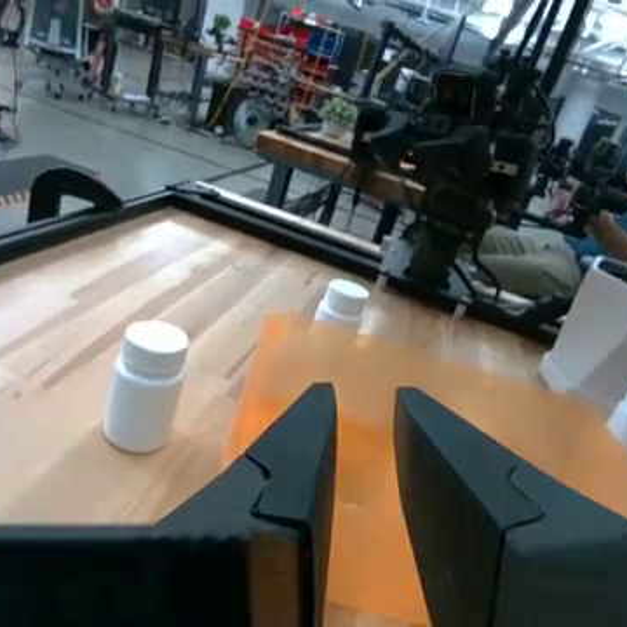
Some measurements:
the bottle at pixel (150, 359) left or right of hand ... Left
the bottle at pixel (150, 359) forward separation from the jaw tips along the approach axis ... 7 inches
